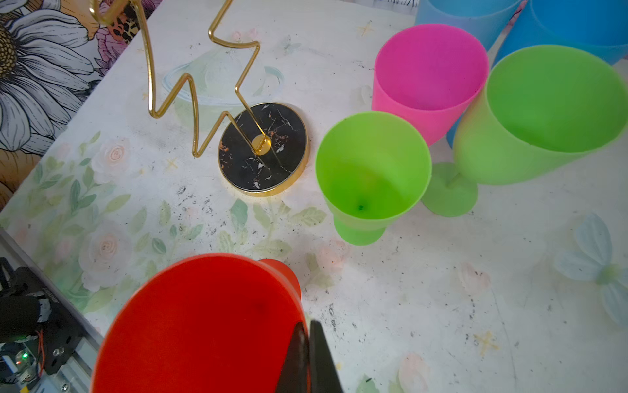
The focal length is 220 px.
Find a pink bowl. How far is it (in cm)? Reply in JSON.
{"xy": [432, 60], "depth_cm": 20.4}
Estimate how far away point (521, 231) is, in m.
0.277
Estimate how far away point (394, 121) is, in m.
0.170
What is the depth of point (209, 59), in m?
0.467
